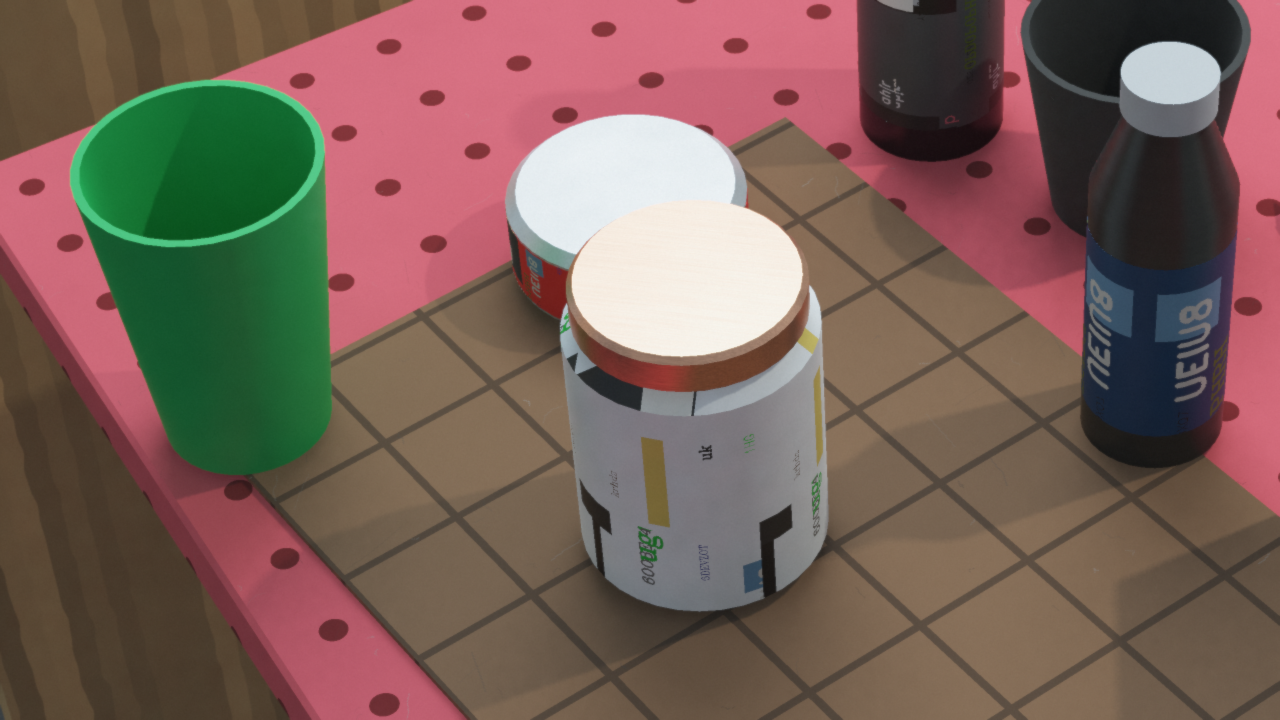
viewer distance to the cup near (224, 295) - 42.4 inches.
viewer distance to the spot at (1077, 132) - 45.9 inches.
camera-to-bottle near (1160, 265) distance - 41.7 inches.
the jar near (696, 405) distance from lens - 40.2 inches.
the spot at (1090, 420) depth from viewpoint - 44.3 inches.
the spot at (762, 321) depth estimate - 40.1 inches.
